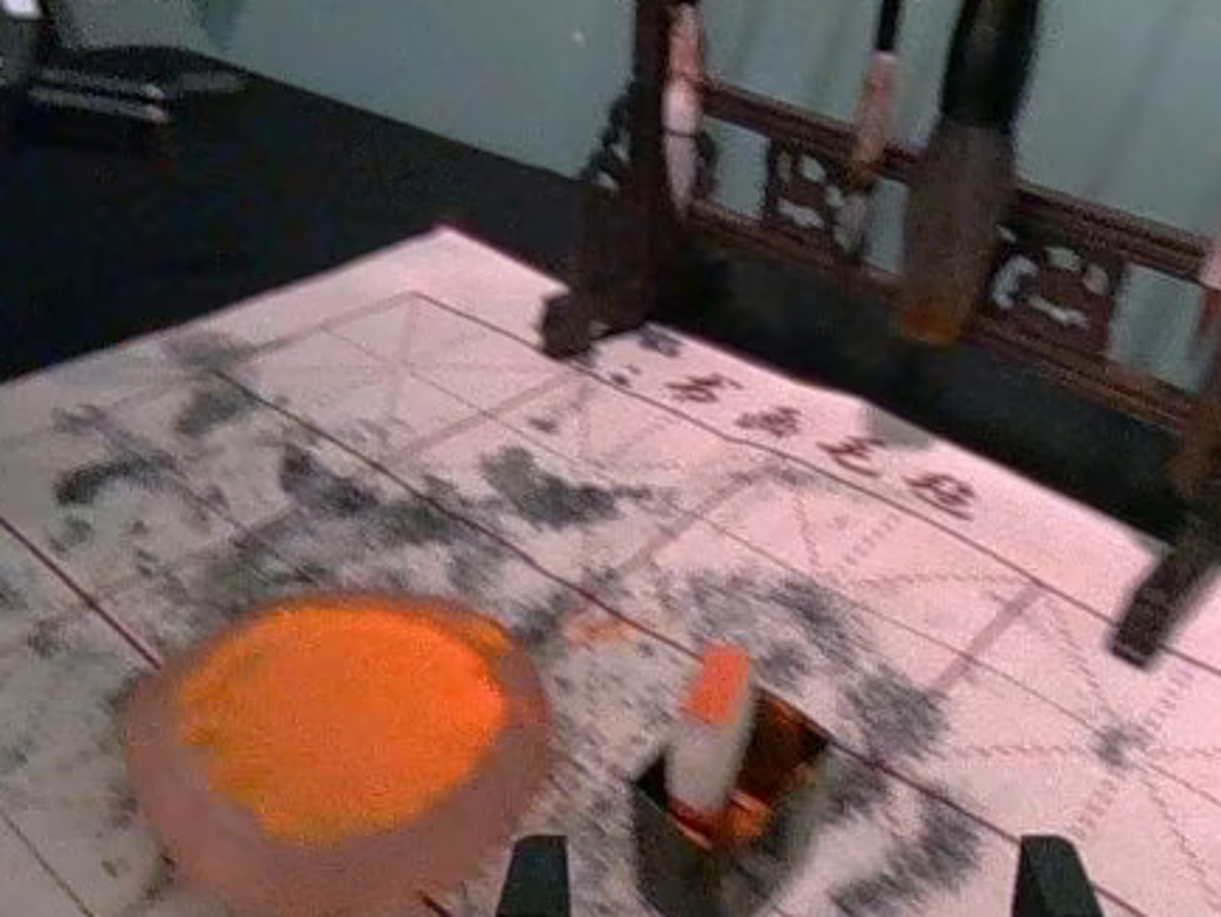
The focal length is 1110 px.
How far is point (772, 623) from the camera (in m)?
0.324
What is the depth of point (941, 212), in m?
0.326
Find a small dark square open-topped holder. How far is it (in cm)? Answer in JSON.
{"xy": [707, 887], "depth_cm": 21.9}
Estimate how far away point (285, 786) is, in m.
0.248
